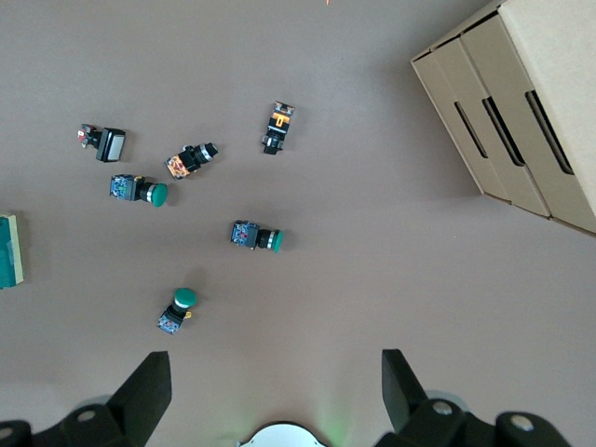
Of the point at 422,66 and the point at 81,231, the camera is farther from the point at 81,231.
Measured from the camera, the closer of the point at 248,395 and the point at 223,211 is the point at 223,211.
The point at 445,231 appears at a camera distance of 59.6cm.
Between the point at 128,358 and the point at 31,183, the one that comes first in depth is the point at 31,183.
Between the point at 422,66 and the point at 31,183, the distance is 63.0cm.
